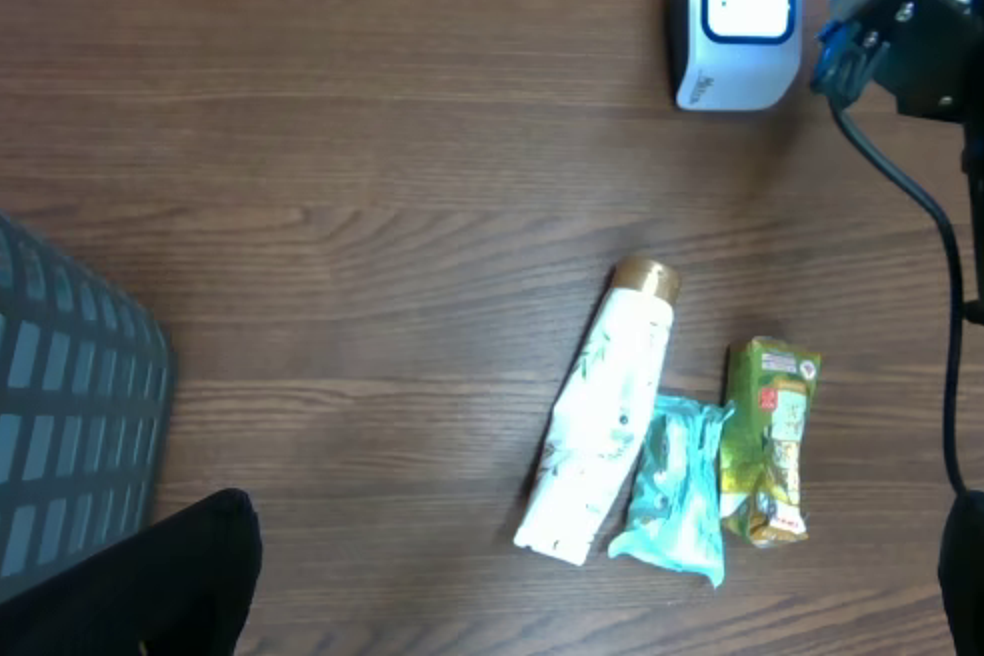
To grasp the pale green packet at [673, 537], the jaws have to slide right.
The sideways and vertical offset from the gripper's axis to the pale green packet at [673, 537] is 54 mm to the right and 256 mm down.
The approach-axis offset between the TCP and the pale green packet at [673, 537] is 242 mm.
